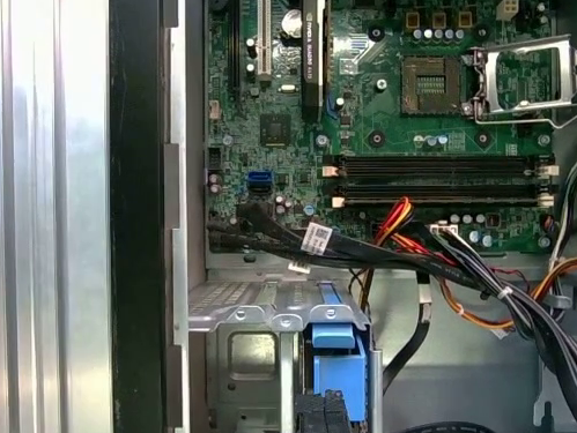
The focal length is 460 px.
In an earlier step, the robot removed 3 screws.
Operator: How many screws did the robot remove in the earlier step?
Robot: 3 screws
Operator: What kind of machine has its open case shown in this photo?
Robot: Computer
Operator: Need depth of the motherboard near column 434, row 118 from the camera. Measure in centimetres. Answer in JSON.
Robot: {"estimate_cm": 32.3}
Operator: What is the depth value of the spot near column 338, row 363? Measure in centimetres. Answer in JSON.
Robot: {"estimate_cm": 18.4}
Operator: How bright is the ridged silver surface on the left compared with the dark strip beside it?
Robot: The ridged silver surface is much brighter, with pale reflections along it.
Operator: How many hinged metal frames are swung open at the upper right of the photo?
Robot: One frame
